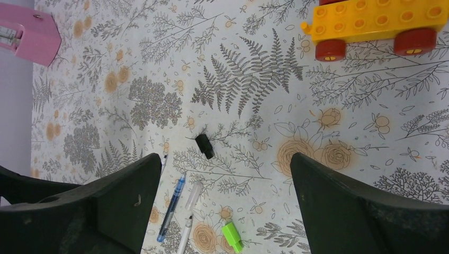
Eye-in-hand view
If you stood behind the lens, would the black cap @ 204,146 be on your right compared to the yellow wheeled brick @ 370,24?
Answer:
No
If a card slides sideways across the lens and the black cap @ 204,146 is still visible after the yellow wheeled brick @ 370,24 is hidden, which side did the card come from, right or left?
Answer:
Right
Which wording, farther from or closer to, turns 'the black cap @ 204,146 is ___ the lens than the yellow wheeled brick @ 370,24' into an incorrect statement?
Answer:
Closer to
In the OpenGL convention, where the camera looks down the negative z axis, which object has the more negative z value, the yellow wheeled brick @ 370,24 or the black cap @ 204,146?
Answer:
The black cap
